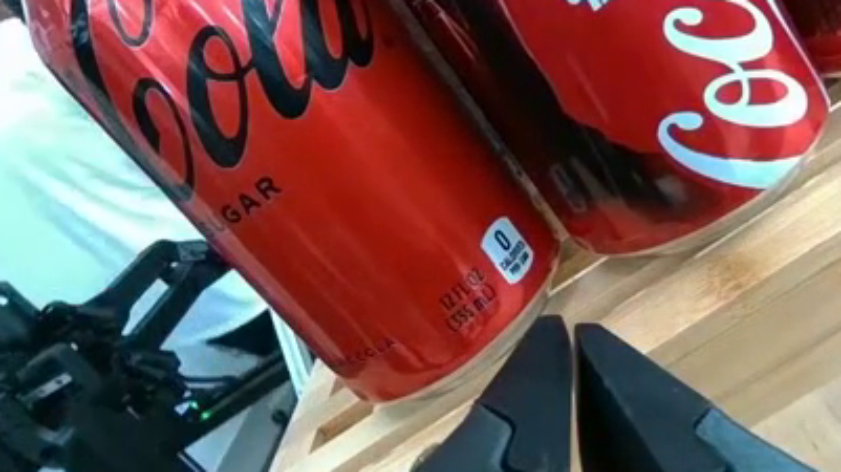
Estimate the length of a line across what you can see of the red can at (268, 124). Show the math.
Physical size: about 5.8 cm
Edges: (180, 205), (391, 13)
Size in the image = sqrt((391 - 180)^2 + (205 - 13)^2) = 285 px
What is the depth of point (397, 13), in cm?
14.3
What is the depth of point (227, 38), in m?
0.123
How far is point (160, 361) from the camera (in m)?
0.873
